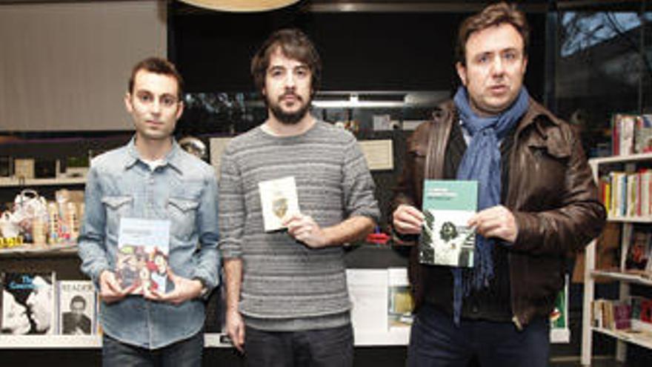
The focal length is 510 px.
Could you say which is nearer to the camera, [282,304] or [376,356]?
[282,304]

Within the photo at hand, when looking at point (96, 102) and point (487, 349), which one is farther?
point (96, 102)

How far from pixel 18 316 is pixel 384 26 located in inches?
200

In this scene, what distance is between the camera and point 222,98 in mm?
6223

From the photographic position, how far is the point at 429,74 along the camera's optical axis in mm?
6141

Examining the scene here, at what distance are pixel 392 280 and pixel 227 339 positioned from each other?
79 centimetres

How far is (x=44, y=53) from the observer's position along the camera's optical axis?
5.91 metres

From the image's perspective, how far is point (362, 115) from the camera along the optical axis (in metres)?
6.23

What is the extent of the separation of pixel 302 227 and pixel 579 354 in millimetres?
4077

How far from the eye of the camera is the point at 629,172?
4.32 metres

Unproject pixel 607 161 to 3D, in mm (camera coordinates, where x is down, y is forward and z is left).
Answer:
(-184, 4332, -2406)

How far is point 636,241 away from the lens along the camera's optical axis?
420cm

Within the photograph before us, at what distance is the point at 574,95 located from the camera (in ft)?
18.2

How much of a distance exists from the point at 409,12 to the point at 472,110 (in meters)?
4.86

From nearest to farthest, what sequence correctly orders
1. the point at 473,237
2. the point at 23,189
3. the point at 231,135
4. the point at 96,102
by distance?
the point at 473,237 → the point at 231,135 → the point at 23,189 → the point at 96,102

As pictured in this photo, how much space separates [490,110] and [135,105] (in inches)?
48.1

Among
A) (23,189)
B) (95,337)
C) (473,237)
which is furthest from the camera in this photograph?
(23,189)

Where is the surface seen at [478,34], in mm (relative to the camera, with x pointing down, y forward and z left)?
(-483, 1644, -497)

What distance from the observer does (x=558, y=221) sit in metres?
1.52

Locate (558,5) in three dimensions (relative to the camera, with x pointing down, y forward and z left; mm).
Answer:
(-2042, 5812, -2667)

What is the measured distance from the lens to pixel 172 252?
179 centimetres

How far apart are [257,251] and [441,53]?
5047mm

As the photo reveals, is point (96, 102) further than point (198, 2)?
Yes
